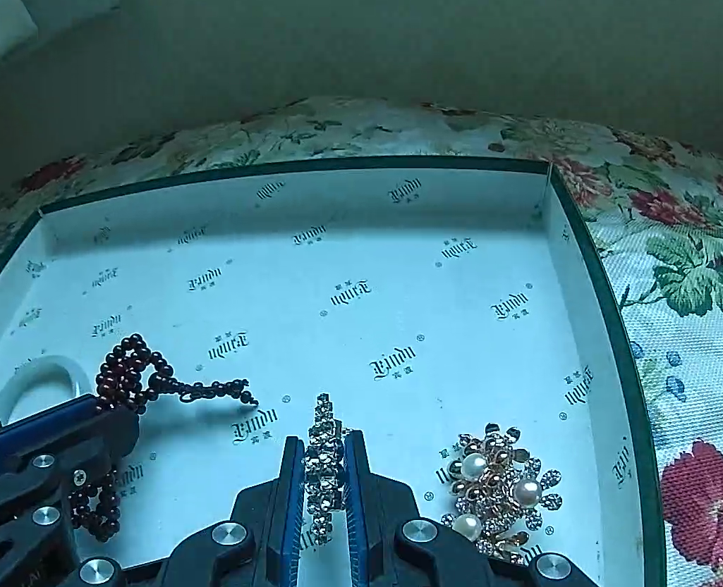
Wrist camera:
Input: Can you tell me which is farther away, pixel x=353, y=427 or pixel x=477, y=582?
Output: pixel x=353, y=427
Input: Report the point-to-point distance between pixel x=493, y=252 and pixel x=477, y=582. Use cm.
Output: around 16.9 centimetres
Input: I'm checking: pixel x=493, y=252 further than 30 centimetres from the camera? Answer yes or no.
Output: no
Input: Could you tell me how far apart pixel x=549, y=349 and pixel x=353, y=427 really are (cm)?
Output: around 8.6 centimetres
Input: What depth would a depth sensor at the camera report for pixel x=618, y=378 (cm)?
Output: around 12.7 centimetres
Input: How far from the camera would you say pixel x=526, y=483 is (cm)?
Output: around 11.2 centimetres
Input: How far does the camera sit from pixel x=549, y=349 (cm)?
Output: around 16.6 centimetres
Input: Depth reading at pixel x=49, y=425 (cm)?
Output: around 11.0 centimetres
